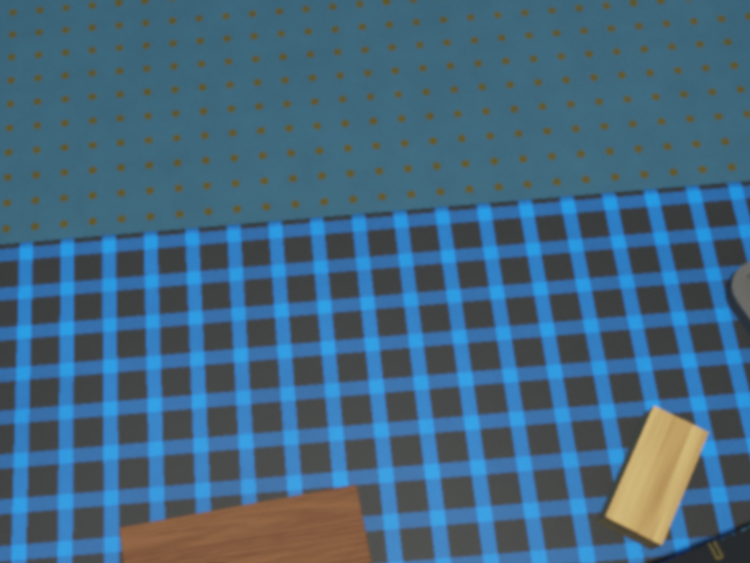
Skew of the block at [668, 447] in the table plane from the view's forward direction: 22°
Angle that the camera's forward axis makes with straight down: 22°
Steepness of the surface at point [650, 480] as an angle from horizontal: 0°
